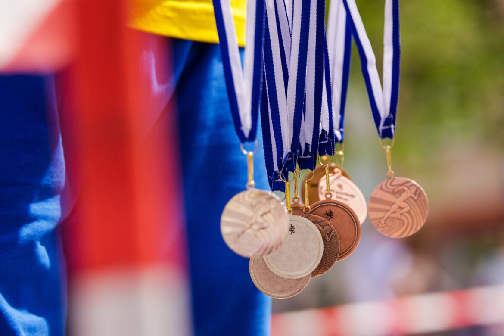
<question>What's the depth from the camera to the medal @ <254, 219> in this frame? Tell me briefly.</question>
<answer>From the lens, the medal @ <254, 219> is about 17.6 in away.</answer>
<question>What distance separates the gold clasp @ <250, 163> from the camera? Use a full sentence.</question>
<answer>In camera coordinates, the gold clasp @ <250, 163> has a depth of 17.9 in.</answer>
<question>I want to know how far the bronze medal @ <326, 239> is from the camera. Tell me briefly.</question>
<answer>The depth at the bronze medal @ <326, 239> is 20.3 in.</answer>
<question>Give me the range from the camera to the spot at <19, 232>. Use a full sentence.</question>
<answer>Looking through the camera, the spot at <19, 232> is about 18.3 in away.</answer>
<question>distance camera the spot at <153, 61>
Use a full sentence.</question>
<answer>Judging by eye, the spot at <153, 61> is 19.6 in from the camera.</answer>
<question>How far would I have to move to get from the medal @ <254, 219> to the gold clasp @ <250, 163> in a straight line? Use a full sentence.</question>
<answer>In the real scene, the medal @ <254, 219> and the gold clasp @ <250, 163> are separated by 1.5 in, point to point.</answer>
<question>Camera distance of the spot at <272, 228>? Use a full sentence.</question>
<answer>The camera is separated from the spot at <272, 228> by 17.7 in.</answer>
